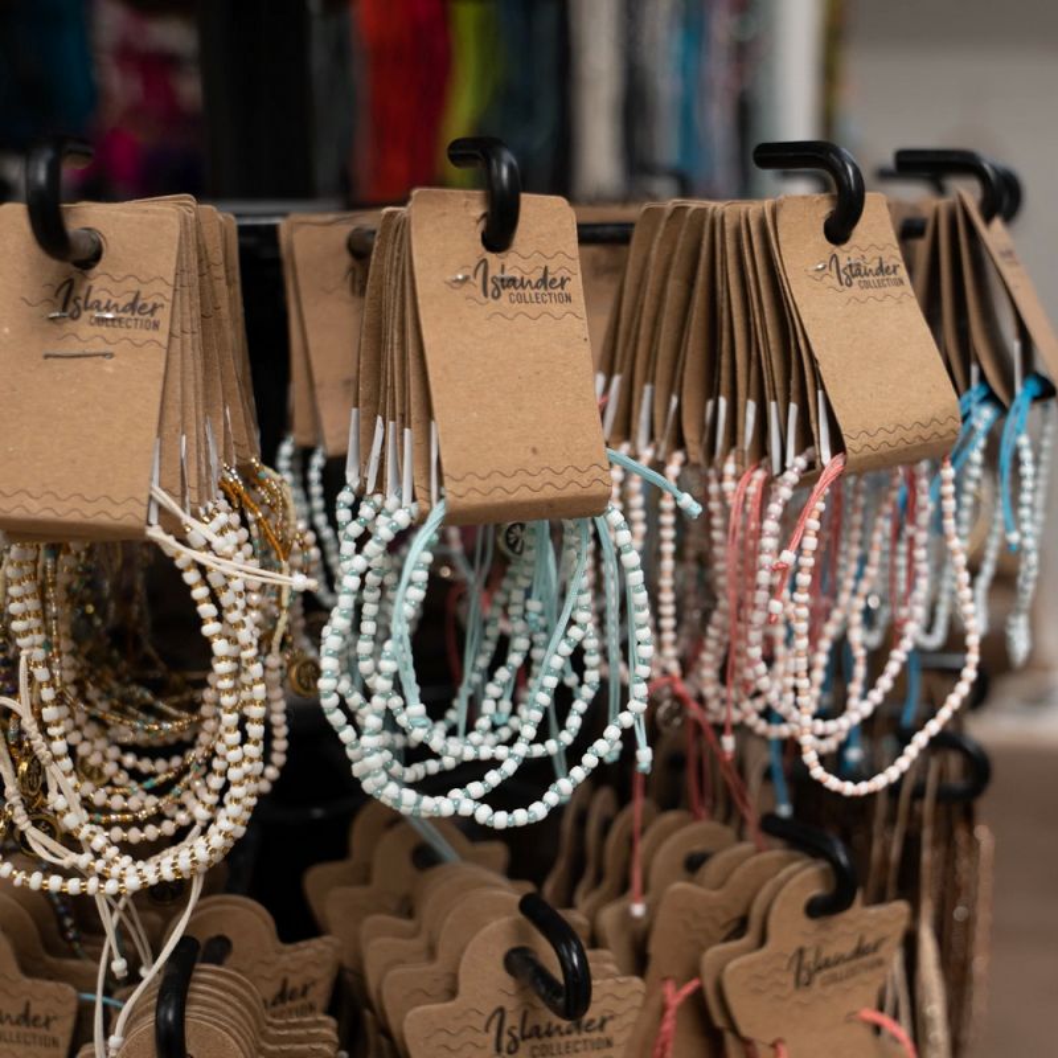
Query: Give the 3D distance separating point x=794, y=464 and the stack of cardboard tags at x=773, y=340. [m] Digits only.
Result: 0.027
Query: Which is nearer to the camera, would you say: point x=315, y=734 or the kraft paper hang tag at x=507, y=361?
Result: kraft paper hang tag at x=507, y=361
Query: What's the camera depth reading for the stack of cardboard tags at x=773, y=340, in m? Digits only.
Result: 0.395
Query: What's the z-distance of the black metal hook at x=50, y=199 from the camera, in m? Digits only.
Result: 0.346
Query: Point x=579, y=889 is how far from the camera, in m? Digits only.
Result: 0.475
Query: I'd like the distance from the camera to point x=794, y=464. [m] Digits only.
Result: 0.395
